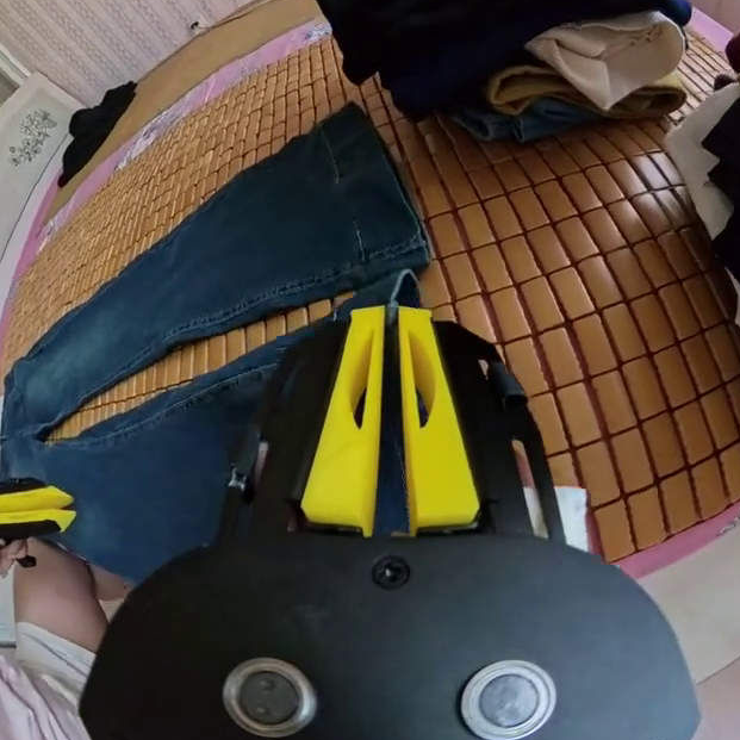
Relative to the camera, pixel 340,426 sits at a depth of 7.9 cm.
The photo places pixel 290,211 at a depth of 30.8 cm.
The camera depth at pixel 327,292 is 27.0 cm.
